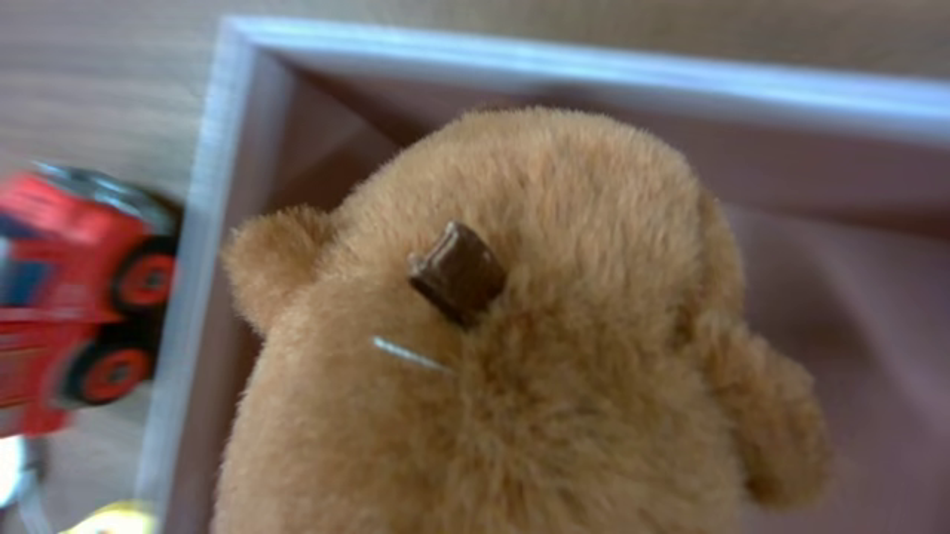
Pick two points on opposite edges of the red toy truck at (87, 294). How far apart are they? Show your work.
Physical span ≈ 9.3 cm
Opposite edges: (87, 171), (87, 405)
Span in the image = 405 - 171 = 234 px
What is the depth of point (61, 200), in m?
0.169
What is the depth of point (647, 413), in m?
0.060
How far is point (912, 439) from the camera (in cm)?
14.4
